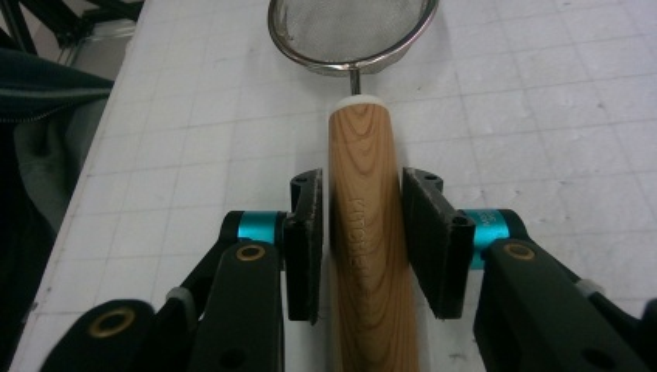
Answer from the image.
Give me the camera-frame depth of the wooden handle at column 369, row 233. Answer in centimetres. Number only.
8.9
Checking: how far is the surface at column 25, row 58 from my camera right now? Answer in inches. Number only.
10.0
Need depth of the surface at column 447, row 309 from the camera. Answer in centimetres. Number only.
6.9
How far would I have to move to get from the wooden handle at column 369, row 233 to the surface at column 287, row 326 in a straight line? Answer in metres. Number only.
0.044
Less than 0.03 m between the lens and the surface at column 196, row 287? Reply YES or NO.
NO.
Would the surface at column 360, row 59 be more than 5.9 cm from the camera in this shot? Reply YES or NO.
YES.
